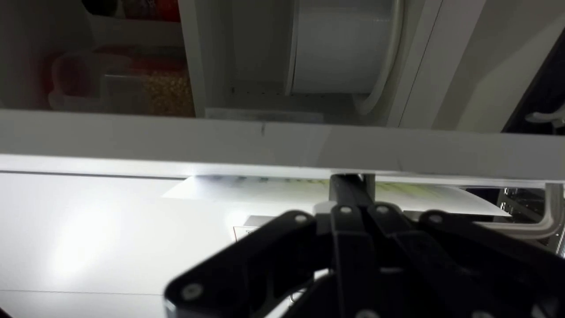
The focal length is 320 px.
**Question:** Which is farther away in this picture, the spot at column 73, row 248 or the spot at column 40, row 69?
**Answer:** the spot at column 73, row 248

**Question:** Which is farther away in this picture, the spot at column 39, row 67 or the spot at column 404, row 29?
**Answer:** the spot at column 39, row 67

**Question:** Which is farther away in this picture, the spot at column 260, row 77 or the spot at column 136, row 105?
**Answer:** the spot at column 260, row 77

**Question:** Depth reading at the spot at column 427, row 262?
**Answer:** 9.0 cm

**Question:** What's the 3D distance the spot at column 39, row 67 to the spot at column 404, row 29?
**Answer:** 52.5 cm

